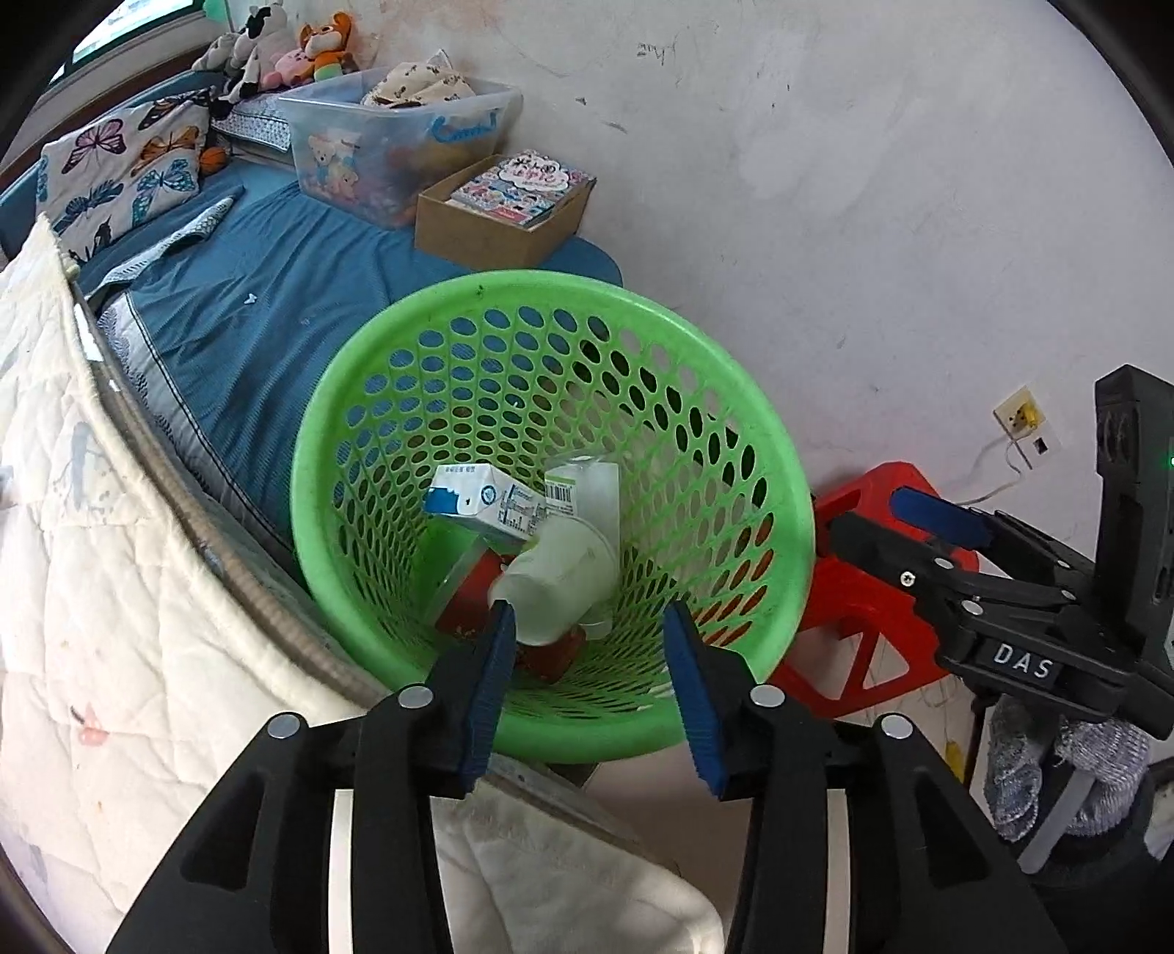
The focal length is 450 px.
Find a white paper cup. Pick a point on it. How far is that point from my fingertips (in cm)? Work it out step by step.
Where the fingertips would meet: at (584, 617), depth: about 13.1 cm
White paper cup: at (569, 568), depth: about 29.5 cm
Forward = object depth - fingertip depth = 29.5 - 13.1 = 16.4 cm
Right of the fingertips: about -1.0 cm
Down from the fingertips: about 1.0 cm
Distance = sqrt(forward^2 + right^2 + down^2) = sqrt(16.4^2 + (-1.0)^2 + 1.0^2) = 16.5 cm
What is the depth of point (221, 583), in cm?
10.9
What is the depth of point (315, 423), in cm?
17.5
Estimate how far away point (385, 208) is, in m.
0.62
